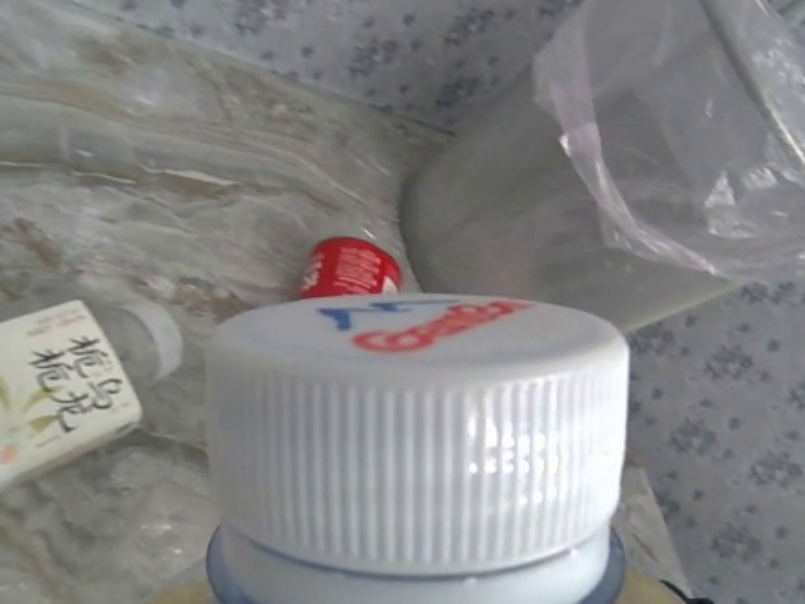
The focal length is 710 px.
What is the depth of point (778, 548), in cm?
69.5
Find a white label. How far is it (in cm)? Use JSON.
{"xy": [20, 394], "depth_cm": 28.1}
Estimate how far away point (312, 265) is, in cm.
46.2
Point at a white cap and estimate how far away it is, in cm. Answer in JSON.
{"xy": [399, 436], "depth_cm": 6.1}
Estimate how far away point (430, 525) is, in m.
0.062
